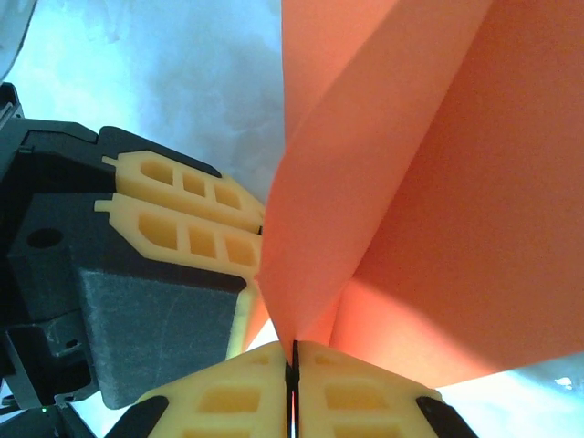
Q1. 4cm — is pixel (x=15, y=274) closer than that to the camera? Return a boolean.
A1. False

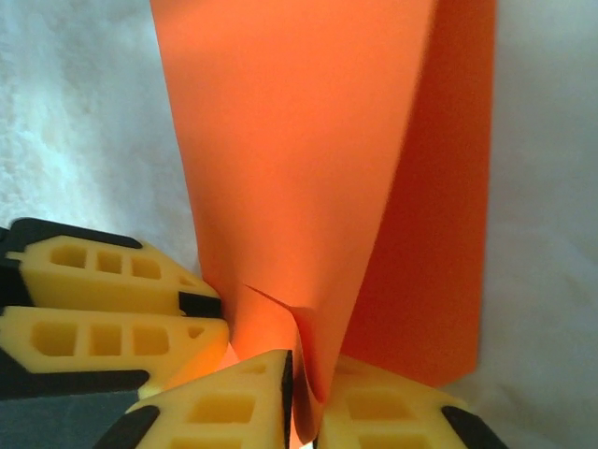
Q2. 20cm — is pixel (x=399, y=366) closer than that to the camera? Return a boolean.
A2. True

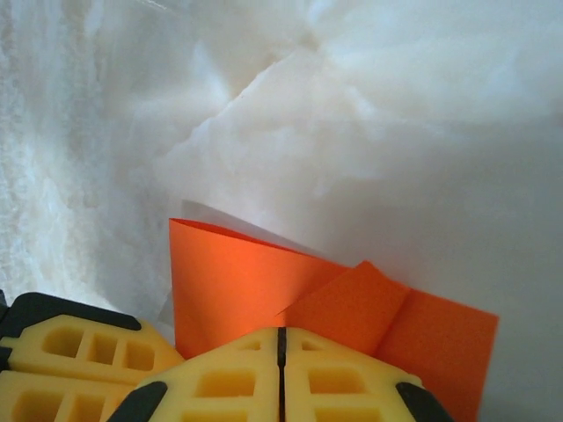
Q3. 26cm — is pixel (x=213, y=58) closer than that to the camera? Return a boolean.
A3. True

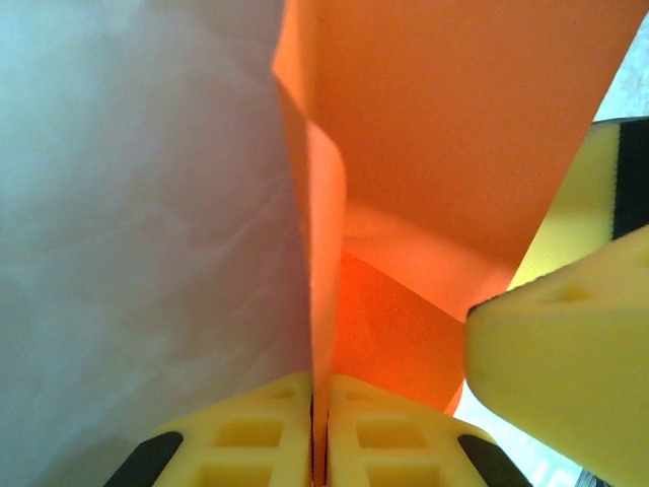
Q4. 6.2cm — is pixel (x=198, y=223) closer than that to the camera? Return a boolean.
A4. False

